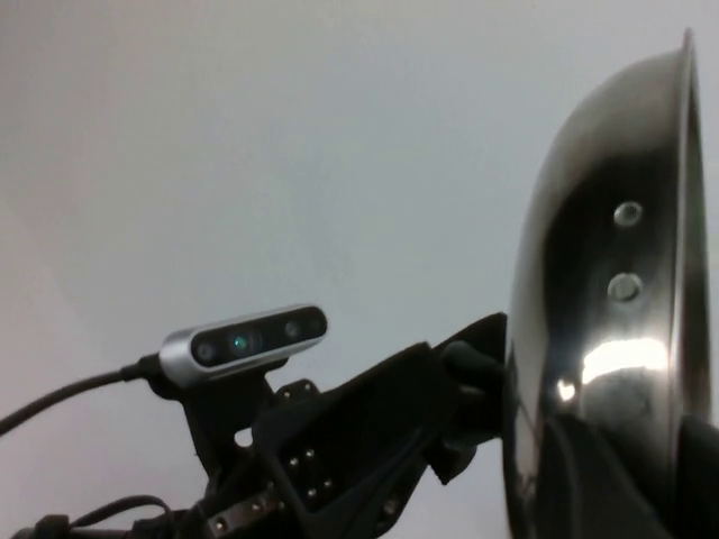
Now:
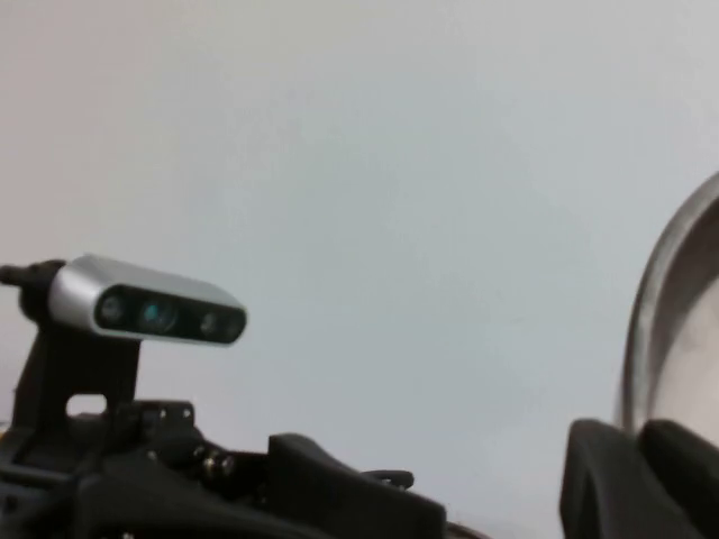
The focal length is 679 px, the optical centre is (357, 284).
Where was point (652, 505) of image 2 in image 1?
on the gripper
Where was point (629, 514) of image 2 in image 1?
on the gripper
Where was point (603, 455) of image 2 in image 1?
on the gripper
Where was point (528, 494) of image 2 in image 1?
out of view
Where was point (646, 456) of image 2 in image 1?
on the gripper
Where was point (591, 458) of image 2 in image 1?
on the gripper
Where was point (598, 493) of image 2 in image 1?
on the gripper
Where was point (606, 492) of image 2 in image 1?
on the gripper
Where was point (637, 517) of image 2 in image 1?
on the gripper
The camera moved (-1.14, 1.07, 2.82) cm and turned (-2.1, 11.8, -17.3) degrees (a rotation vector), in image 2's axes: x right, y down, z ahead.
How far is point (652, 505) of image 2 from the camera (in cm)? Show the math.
Match in image 1: it moves with the camera, so can't triangulate
Estimated depth ~ 8.7 cm
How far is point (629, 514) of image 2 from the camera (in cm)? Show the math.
Match in image 1: it moves with the camera, so can't triangulate
Estimated depth ~ 8.5 cm
